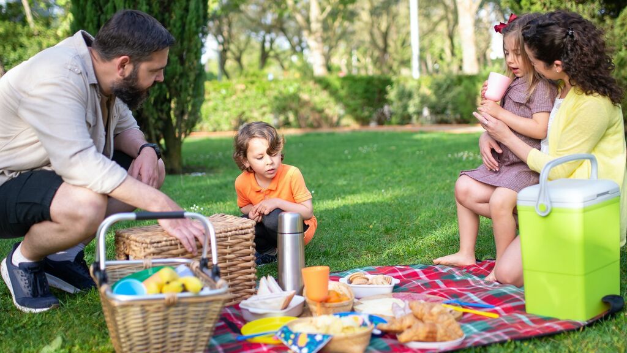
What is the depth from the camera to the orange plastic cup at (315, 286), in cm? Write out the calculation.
Opposite edges: (316, 265), (316, 302)
Actual size across the view ≈ 15.7 cm
Size in pixels = 302 − 265 = 37 px
Focal length ≈ 610 px
Distance from the camera = focal length × actual size / size in pixels = 610 × 15.7 / 37 = 258.8 cm
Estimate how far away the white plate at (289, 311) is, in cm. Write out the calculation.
Opposite edges: (240, 311), (304, 305)
Actual size across the view ≈ 28.0 cm
Size in pixels = √((304 − 240)² + (311 − 305)²) = 64 px
Distance from the camera = focal length × actual size / size in pixels = 610 × 28.0 / 64 = 266.9 cm
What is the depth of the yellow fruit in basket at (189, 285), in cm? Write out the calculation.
Opposite edges: (181, 284), (203, 284)
Actual size across the view ≈ 7.4 cm
Size in pixels = 203 − 181 = 22 px
Distance from the camera = focal length × actual size / size in pixels = 610 × 7.4 / 22 = 205.2 cm
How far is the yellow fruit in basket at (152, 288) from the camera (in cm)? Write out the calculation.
Opposite edges: (144, 287), (162, 287)
Actual size across the view ≈ 6.1 cm
Size in pixels = 162 − 144 = 18 px
Distance from the camera = focal length × actual size / size in pixels = 610 × 6.1 / 18 = 206.7 cm
